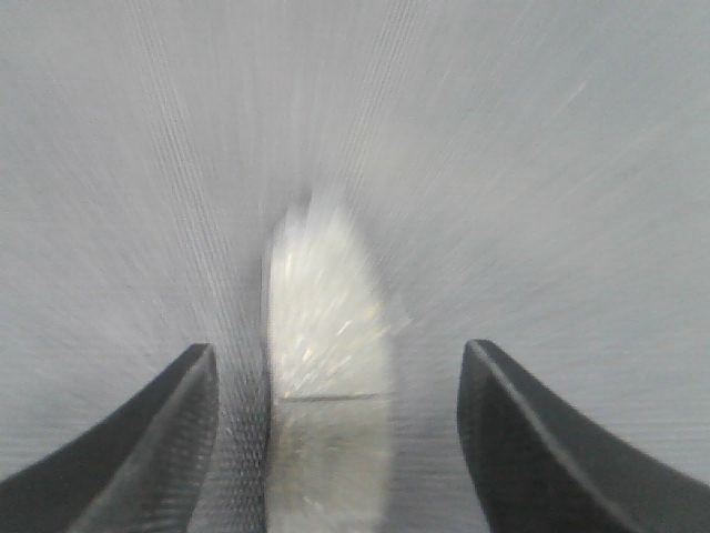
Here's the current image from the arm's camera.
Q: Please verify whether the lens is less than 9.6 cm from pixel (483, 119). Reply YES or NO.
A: NO
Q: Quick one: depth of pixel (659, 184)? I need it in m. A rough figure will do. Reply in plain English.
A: The estimated depth of pixel (659, 184) from the camera is 0.21 m.
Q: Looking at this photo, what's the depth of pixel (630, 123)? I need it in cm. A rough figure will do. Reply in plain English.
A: Measured from the camera, pixel (630, 123) is 21 cm away.
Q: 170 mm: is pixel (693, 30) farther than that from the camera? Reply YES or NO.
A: YES
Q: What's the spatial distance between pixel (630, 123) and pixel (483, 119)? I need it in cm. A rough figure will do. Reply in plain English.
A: The distance from pixel (630, 123) to pixel (483, 119) is 6 cm.
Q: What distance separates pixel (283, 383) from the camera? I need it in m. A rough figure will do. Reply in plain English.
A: The distance between the lens and pixel (283, 383) is 0.18 m.
